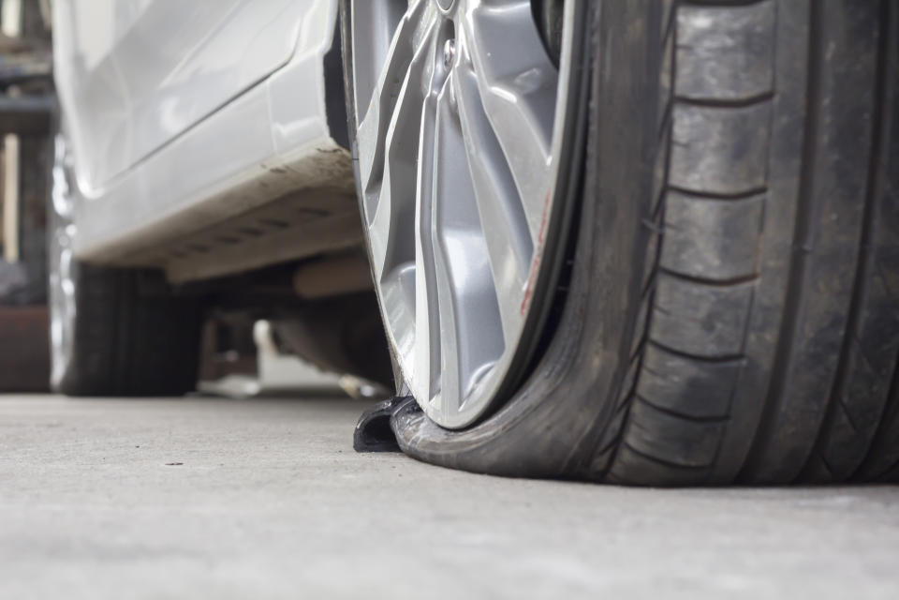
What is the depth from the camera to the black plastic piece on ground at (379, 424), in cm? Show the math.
Edge pixels: (355, 450), (409, 397)
True span parallel to the image plane ≈ 3.7 cm
Span in the image = √((409 - 355)² + (450 - 397)²) = 76 px
Focal length ≈ 2200 px
Depth = focal length × true span / span in the image = 2200 × 3.7 / 76 = 107.1 cm
